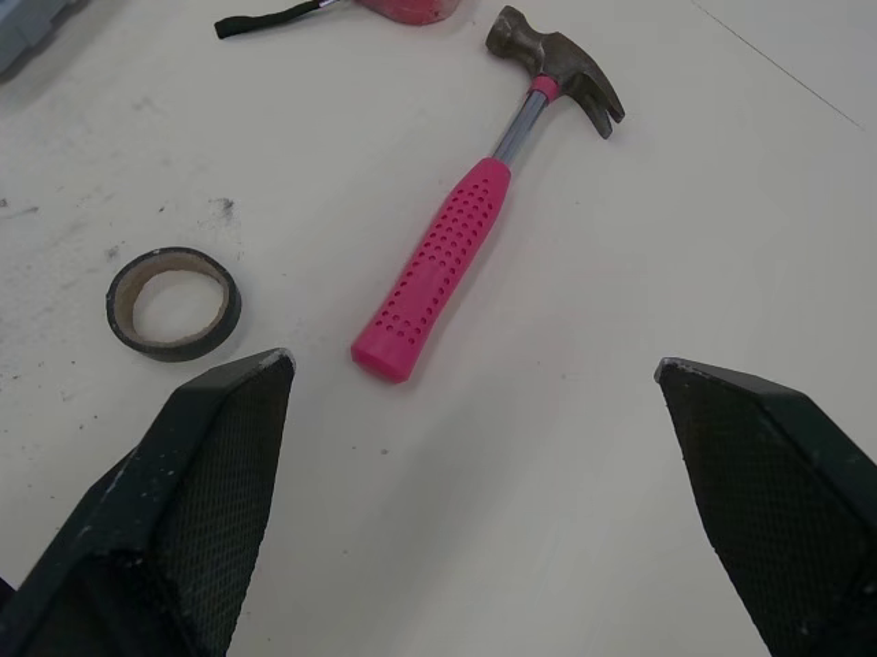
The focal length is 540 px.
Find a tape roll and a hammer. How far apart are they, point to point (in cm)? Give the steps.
Tape roll: pixel (174, 259), depth ≈ 19.2 cm
Hammer: pixel (388, 348), depth ≈ 18.9 cm
Difference in the image plane ≈ 8.4 cm
Depth difference = 19.2 − 18.9 = 0.3 cm
Distance = √(difference in the image plane² + depth difference²) = √(8.4² + 0.3²) = 8.4 cm
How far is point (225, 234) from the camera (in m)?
0.203
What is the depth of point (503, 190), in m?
0.218
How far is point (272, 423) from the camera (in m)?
0.091
